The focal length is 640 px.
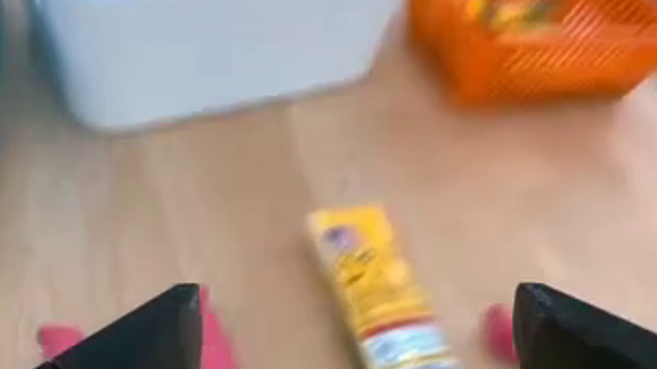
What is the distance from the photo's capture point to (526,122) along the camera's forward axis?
0.39 meters

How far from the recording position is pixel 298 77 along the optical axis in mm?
338

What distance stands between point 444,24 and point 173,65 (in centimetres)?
16.7

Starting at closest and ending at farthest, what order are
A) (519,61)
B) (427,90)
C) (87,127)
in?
1. (87,127)
2. (519,61)
3. (427,90)

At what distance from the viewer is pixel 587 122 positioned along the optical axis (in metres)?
0.40

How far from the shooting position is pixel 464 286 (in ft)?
0.94

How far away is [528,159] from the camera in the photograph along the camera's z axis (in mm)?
360

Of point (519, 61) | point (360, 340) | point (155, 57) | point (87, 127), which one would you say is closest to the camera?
point (360, 340)

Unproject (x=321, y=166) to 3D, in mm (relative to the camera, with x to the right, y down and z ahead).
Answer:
(-4, -9, 321)

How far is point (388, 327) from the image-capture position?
240 mm

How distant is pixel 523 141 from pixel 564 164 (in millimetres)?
26

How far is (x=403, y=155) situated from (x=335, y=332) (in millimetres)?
120

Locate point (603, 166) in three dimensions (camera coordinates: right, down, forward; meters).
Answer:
(0.157, -0.010, 0.369)

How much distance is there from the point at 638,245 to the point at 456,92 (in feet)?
0.42

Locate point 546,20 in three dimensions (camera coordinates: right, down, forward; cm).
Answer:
(15.1, -11.4, 45.0)

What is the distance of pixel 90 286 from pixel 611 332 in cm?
20.8

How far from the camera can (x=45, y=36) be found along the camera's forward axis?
292mm

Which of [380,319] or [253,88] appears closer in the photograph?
[380,319]

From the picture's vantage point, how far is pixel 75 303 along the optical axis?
238 millimetres

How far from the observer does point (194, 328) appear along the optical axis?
9.7 centimetres

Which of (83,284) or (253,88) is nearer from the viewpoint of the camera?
(83,284)

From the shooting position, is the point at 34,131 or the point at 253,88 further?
the point at 253,88

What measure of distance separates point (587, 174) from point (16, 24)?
0.33 m
